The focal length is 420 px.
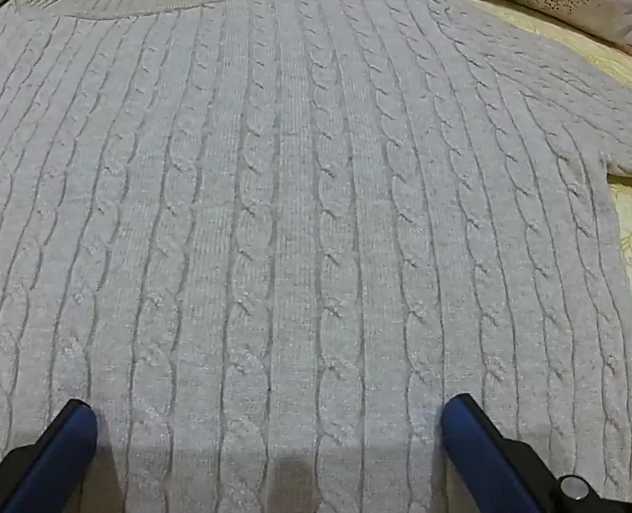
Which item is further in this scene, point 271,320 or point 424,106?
point 424,106

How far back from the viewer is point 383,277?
0.406 ft

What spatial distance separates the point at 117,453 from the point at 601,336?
15.8cm

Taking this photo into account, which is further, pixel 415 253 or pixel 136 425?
pixel 415 253

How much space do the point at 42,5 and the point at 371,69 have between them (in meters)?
0.243

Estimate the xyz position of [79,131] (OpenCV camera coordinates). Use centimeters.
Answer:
(-9.4, -5.3, 14.5)

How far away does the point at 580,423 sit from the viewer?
10.3 cm

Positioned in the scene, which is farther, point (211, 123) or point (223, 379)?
point (211, 123)

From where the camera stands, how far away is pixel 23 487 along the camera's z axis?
60mm

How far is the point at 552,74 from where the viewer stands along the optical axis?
0.205 m

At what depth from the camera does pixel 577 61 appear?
229 mm

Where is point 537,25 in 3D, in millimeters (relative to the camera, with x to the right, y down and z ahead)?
(176, -180, 254)

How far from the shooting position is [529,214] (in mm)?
143

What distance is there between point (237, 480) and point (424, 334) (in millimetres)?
66

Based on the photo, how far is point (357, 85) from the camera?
17.1cm

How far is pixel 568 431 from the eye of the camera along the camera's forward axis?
0.335ft

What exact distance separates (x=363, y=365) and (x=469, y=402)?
3.1 cm

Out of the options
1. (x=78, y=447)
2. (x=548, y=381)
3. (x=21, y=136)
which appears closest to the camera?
(x=78, y=447)

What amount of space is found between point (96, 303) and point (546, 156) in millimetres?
182

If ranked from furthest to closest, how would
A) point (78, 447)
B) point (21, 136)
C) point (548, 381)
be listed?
point (21, 136)
point (548, 381)
point (78, 447)

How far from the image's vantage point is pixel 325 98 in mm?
164

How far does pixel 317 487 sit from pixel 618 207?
169 millimetres

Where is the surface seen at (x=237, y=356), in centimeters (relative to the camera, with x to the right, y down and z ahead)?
(-2.1, 2.7, 10.7)
